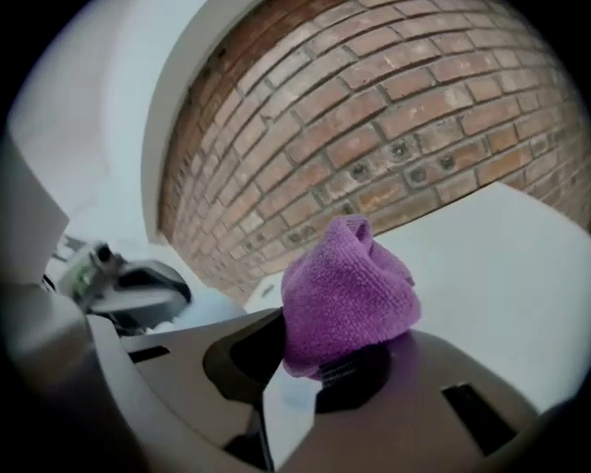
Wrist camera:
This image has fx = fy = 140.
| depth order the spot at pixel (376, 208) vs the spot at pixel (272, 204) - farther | the spot at pixel (272, 204) |
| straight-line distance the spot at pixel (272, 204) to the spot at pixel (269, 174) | 8.4 cm |
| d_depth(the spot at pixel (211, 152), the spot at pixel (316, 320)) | 29.1 cm |
